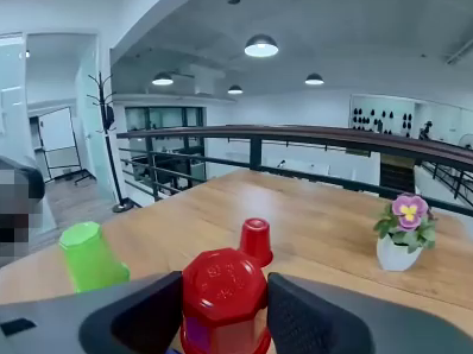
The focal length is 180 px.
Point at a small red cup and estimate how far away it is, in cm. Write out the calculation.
Location: (257, 244)
Edge pixels: (240, 242), (270, 242)
Span in the image = 270 - 240 = 30 px
Physical span ~ 5.3 cm
Distance = focal length * physical span / span in the image = 180 * 5.3 / 30 = 31.8 cm
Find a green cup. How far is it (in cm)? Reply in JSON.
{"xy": [92, 257], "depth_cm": 15.4}
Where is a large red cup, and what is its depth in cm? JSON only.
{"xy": [222, 310], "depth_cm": 7.7}
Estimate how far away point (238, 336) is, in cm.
7.9
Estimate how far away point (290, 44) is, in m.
3.749
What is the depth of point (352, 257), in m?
0.314
